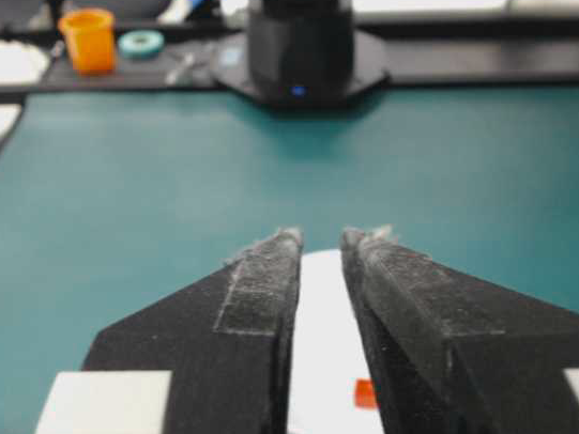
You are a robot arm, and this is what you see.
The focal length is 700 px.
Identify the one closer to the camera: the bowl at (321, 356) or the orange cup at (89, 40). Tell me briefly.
the bowl
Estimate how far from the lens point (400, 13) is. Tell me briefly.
Somewhere near 36.9 in.
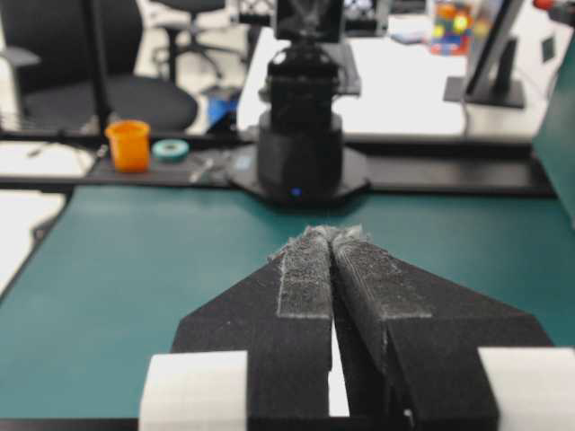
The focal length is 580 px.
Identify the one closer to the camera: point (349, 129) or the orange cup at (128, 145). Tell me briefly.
the orange cup at (128, 145)
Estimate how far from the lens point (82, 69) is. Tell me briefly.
Somewhere near 74.2 in.
